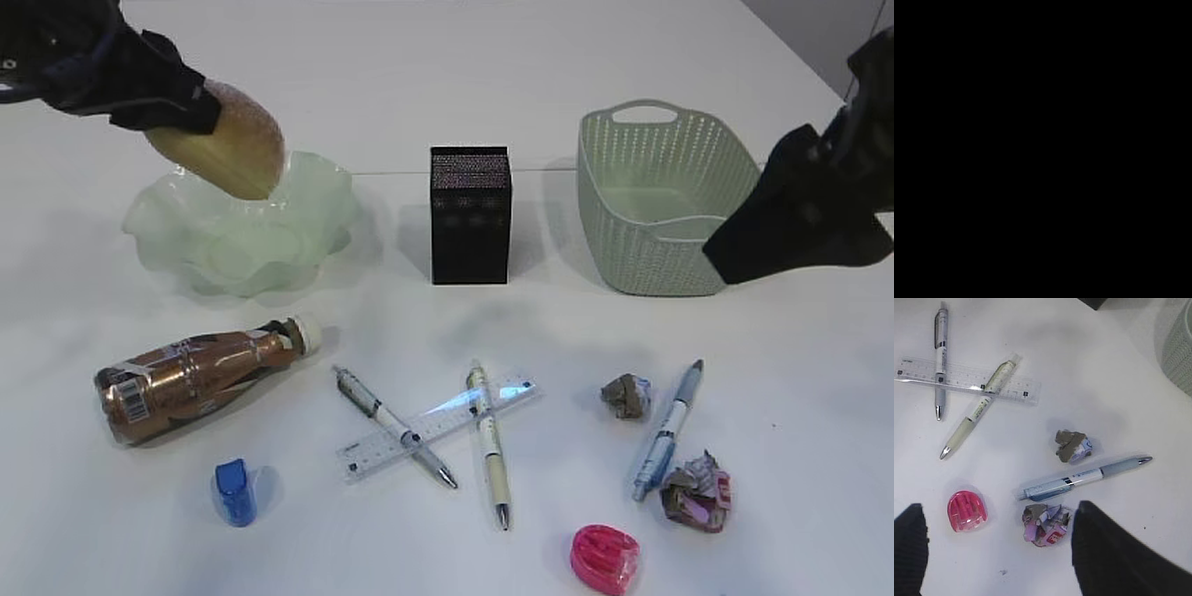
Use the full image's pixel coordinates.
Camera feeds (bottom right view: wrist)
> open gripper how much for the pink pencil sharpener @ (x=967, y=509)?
Around 3.9 centimeters, I'd say.
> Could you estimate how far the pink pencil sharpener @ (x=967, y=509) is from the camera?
33.6 centimeters.
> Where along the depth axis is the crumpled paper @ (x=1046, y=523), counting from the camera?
I'd say 32.2 centimeters.
